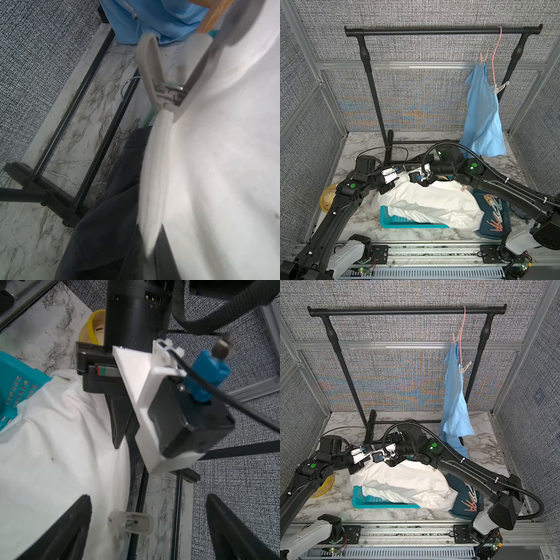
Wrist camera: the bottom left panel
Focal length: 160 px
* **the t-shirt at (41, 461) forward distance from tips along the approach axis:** 5.1 centimetres
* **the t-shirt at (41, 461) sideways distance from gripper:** left by 10.4 centimetres
